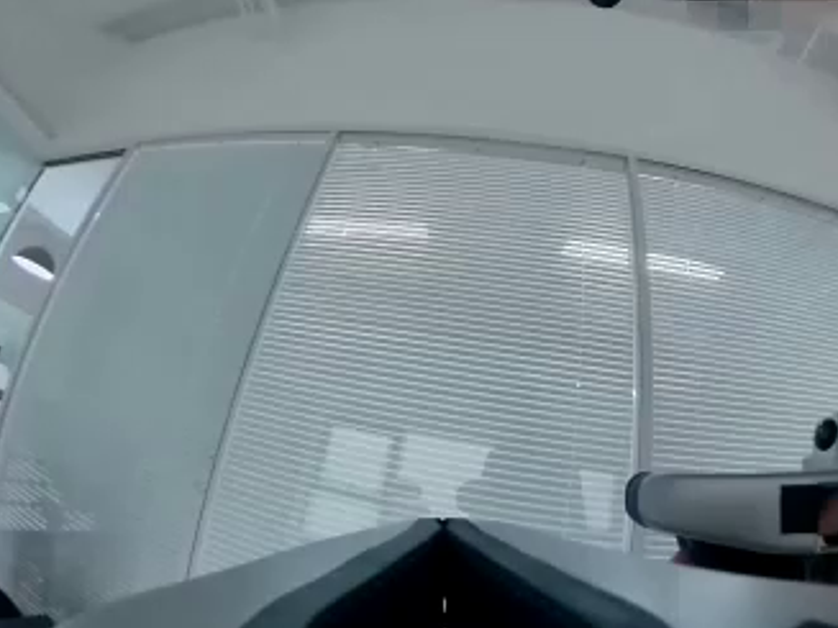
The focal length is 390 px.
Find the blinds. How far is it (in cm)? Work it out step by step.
Pixel: (480, 347)
Edges: (252, 352), (634, 352)
Apparent size = 634 − 252 = 382 px
Physical size ≈ 109.4 cm
Depth = focal length × physical size / apparent size = 390 × 109.4 / 382 = 111.7 cm
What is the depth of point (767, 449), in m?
0.86
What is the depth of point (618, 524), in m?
0.85
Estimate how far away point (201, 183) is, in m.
1.37
